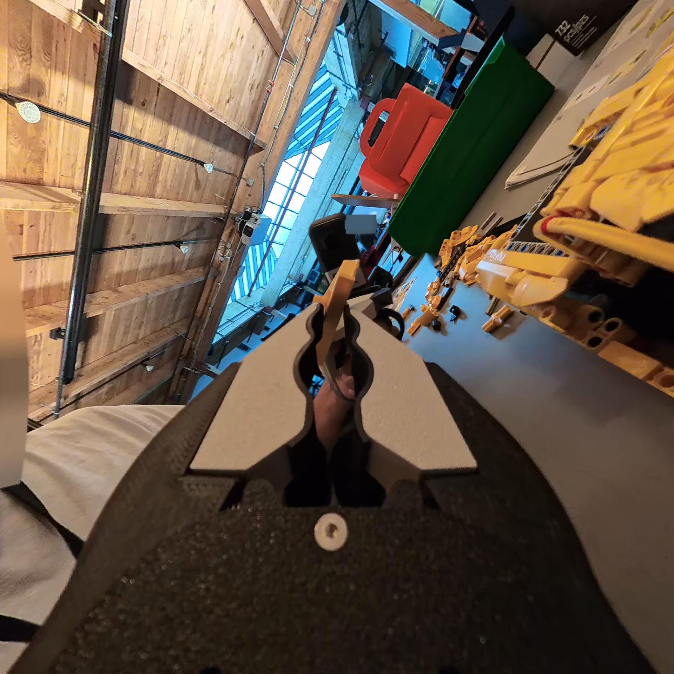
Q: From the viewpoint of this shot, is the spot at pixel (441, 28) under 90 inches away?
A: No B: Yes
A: A
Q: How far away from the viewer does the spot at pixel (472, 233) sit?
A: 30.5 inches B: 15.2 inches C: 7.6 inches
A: B
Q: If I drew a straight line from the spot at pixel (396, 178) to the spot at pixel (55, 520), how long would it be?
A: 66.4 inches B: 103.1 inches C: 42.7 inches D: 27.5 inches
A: C
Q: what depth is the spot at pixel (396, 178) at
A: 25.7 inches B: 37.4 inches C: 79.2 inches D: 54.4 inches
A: B
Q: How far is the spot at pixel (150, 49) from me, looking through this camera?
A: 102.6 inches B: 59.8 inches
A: A
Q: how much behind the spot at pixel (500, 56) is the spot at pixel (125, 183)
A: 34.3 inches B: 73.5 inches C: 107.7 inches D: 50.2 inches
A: C
